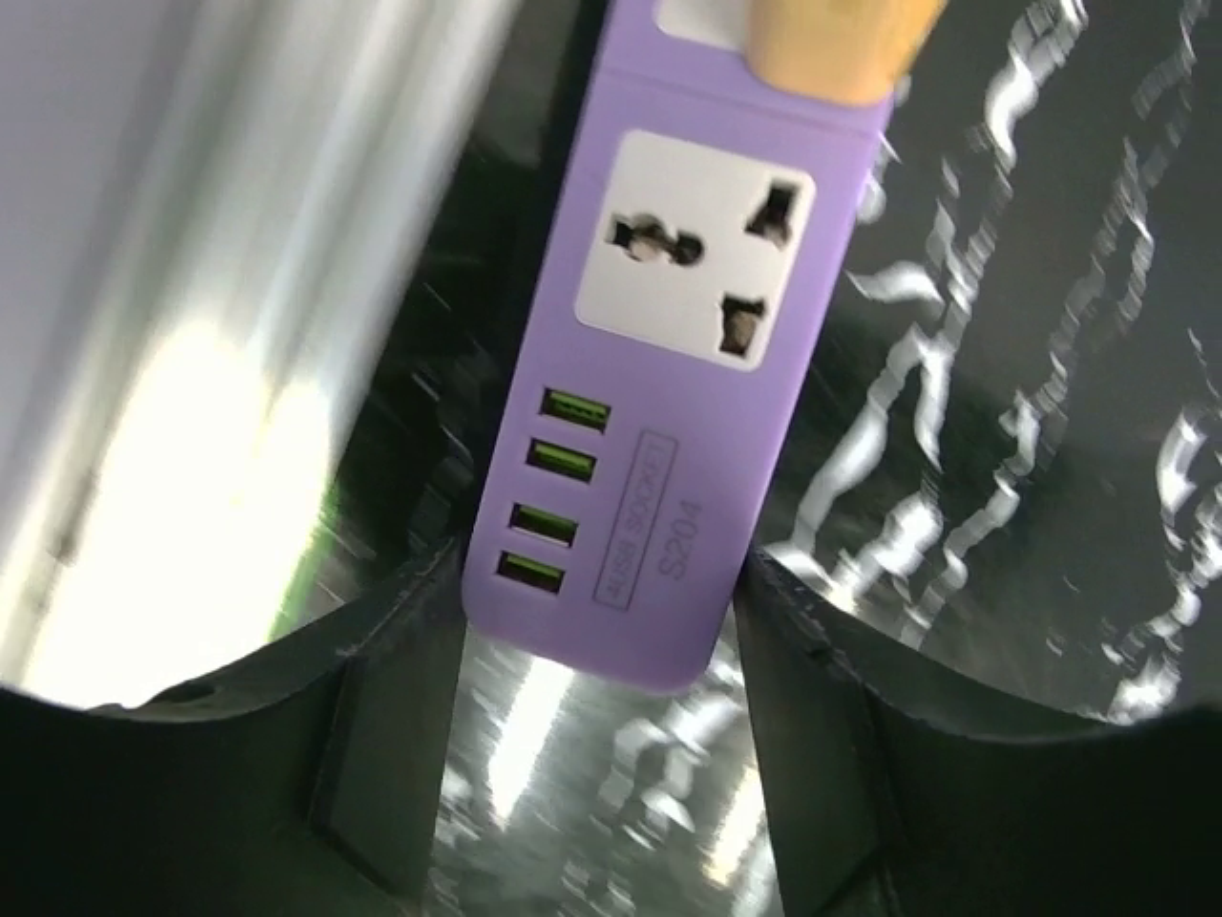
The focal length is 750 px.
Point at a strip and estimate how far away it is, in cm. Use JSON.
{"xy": [669, 383], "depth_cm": 13.0}
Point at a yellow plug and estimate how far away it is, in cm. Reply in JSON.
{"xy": [831, 39], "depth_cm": 11.0}
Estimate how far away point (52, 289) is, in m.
0.135
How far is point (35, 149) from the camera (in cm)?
13.0
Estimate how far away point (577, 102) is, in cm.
15.4
